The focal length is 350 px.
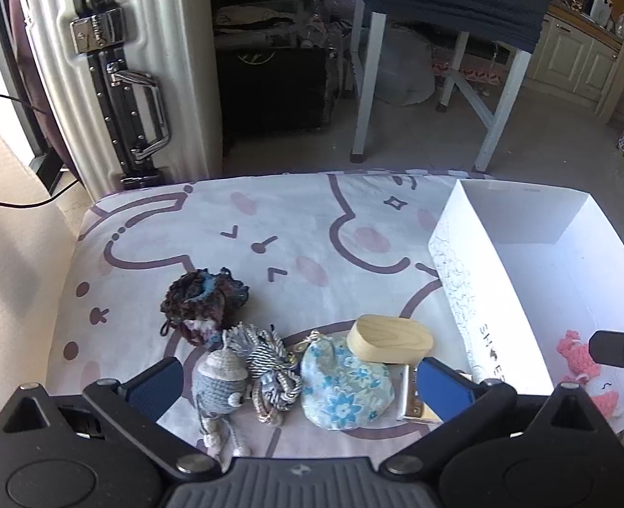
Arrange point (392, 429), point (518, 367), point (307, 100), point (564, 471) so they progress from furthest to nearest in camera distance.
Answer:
point (307, 100)
point (392, 429)
point (518, 367)
point (564, 471)

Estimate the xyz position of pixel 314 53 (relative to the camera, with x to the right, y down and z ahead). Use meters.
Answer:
(0.010, -0.470, 0.736)

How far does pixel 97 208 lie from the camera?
0.476 meters

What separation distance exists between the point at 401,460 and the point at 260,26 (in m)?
0.929

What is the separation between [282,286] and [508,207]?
0.310 m

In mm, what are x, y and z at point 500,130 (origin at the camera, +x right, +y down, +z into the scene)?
(456, -305, 735)

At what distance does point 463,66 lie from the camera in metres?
1.103

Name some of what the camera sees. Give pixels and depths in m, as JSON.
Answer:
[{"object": "pink crochet toy", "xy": [578, 359], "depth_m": 0.327}, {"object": "grey crochet doll", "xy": [220, 378], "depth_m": 0.282}, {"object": "white hard-shell suitcase", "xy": [121, 70], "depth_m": 0.365}, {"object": "dark yarn scrunchie", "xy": [204, 300], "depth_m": 0.318}, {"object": "blue floral pouch", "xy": [344, 388], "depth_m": 0.304}, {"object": "wooden oval block", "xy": [390, 340], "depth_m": 0.330}]

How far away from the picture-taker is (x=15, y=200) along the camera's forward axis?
13.05 inches

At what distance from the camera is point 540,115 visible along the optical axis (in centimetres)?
122.0

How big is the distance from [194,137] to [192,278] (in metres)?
0.243

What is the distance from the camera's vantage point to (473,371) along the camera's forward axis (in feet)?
1.110

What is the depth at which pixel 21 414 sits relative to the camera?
0.062m

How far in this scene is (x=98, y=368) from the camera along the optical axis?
1.069 ft

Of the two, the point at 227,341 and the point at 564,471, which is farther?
the point at 227,341

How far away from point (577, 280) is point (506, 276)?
0.937 feet

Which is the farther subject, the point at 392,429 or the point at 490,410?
the point at 392,429

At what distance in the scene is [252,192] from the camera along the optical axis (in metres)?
0.489
